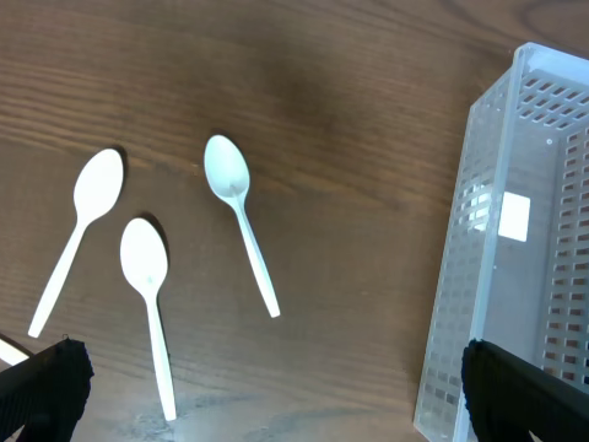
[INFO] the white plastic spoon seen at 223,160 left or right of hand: left
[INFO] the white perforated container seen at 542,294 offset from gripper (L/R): 26 centimeters to the right
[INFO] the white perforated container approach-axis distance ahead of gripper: 24 centimeters
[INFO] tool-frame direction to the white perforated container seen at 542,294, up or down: down
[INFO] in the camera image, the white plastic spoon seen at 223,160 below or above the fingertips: above
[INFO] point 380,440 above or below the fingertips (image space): below
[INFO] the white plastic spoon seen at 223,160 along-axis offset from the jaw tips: 28 centimeters
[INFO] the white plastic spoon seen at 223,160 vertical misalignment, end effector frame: 4 centimeters down
